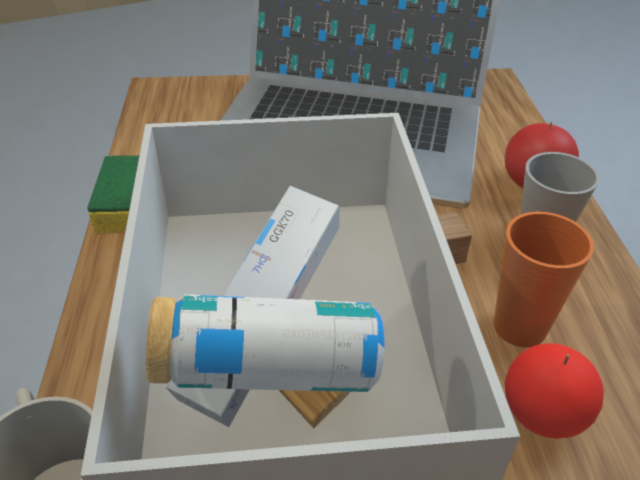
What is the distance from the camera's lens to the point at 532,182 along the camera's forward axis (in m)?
0.649

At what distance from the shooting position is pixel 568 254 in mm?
565

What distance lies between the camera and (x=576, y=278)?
0.530 metres

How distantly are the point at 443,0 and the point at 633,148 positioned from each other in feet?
6.014

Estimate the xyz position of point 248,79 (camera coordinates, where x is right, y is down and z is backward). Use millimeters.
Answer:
(-105, -237, -946)

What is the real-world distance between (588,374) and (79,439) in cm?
38.9

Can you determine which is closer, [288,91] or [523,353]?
[523,353]

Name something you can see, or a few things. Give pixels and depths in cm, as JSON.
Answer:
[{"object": "cup", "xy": [560, 178], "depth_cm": 69.6}]

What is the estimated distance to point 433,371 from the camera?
0.563m

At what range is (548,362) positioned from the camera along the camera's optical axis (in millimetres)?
496

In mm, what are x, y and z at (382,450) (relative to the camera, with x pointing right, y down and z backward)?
(37, 126, -384)

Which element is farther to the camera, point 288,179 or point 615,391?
point 288,179

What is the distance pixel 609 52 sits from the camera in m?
2.994

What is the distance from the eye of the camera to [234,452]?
37.9 cm

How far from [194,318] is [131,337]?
10.9 cm

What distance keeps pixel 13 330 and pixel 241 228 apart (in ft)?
4.139

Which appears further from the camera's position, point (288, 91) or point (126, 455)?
point (288, 91)

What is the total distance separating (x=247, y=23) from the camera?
10.459ft
